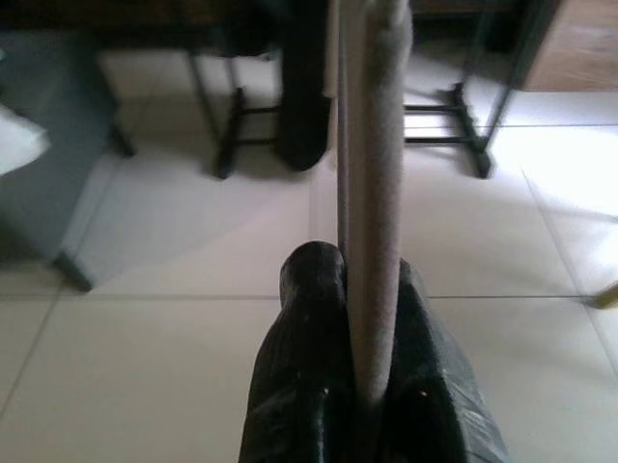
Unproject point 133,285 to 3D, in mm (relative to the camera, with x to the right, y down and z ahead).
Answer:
(-388, 125, 854)

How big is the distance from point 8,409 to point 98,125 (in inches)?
23.80

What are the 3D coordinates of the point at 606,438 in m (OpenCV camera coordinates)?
(0.484, 0.340, 0.623)

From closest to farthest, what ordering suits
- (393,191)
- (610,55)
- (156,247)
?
(393,191) → (156,247) → (610,55)

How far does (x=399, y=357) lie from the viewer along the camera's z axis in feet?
0.197

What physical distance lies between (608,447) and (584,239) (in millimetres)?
433

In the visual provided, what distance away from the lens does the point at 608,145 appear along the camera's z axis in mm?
1035

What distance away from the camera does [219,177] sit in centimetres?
103.4

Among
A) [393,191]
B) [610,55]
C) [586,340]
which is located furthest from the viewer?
[610,55]

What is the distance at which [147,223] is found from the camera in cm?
95.3

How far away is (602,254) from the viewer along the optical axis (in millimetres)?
840

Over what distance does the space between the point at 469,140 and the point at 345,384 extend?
1.110 m

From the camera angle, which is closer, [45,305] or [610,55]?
[45,305]

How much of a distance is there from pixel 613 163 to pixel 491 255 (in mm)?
472

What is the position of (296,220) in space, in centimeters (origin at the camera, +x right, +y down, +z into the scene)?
(-3.0, -2.2, 92.8)

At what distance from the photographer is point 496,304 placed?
79.1 centimetres

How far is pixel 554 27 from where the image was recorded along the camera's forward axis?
3.474ft

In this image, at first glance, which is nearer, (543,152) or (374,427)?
(374,427)

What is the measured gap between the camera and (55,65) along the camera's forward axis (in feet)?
2.677

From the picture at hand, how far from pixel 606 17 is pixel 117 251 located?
4.571 feet

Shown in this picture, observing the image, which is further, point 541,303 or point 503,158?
point 503,158

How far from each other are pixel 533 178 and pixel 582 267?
26.2cm

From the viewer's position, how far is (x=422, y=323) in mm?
64
